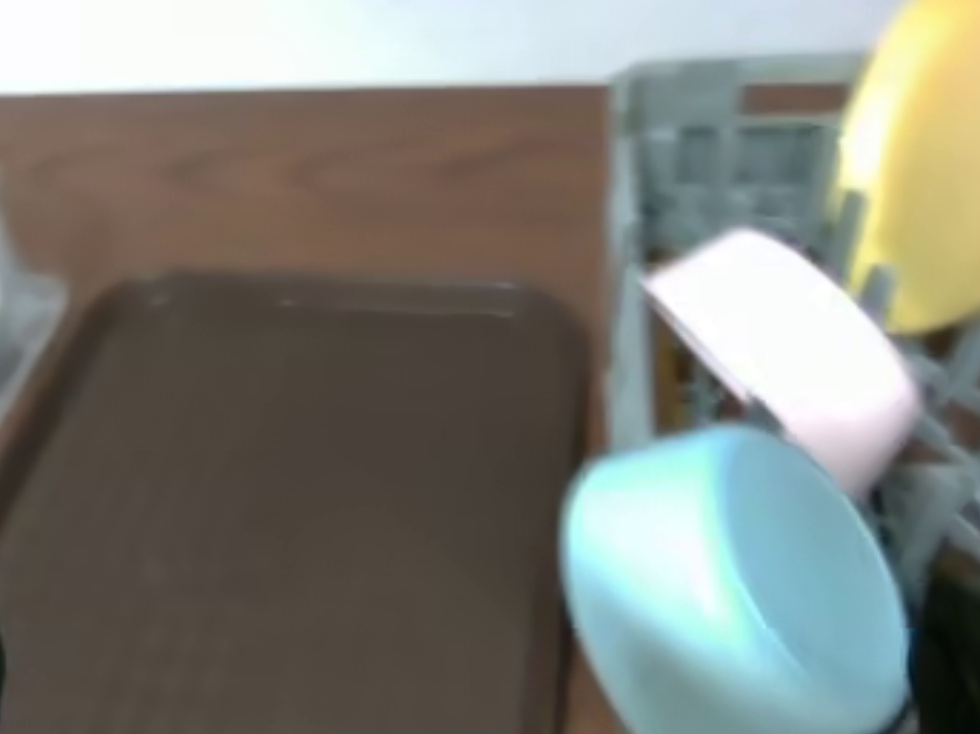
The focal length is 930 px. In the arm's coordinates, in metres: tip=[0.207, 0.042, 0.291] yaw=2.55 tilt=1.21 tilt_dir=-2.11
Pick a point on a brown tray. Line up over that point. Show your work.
Brown tray: at (270, 566)
Spot straight below the gripper: below the image
Gap right in the image ≈ -0.120 m
Gap up in the image ≈ 0.181 m
Image right, in the arm's axes = (cos(yaw), sin(yaw)) = (cos(2.55), sin(2.55)) = (-0.830, 0.558)
Image up, in the arm's axes = (-sin(yaw), cos(yaw)) = (-0.558, -0.830)
Move = gap right × image right + gap up × image up = -0.120 × (-0.830, 0.558) + 0.181 × (-0.558, -0.830) = (-0.001, -0.217) m
New position = tip + move = (0.207, 0.042) + (-0.001, -0.217) = (0.206, -0.175) m
Length of the move = √((-0.001)² + (-0.217)²) = 0.217 m
Already lined up (within 0.02 m)? 0.217 ≥ 0.02, so no
